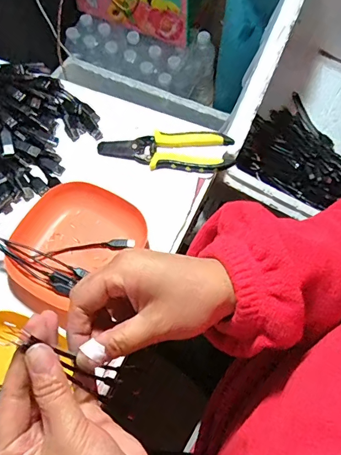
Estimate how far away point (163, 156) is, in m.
0.520
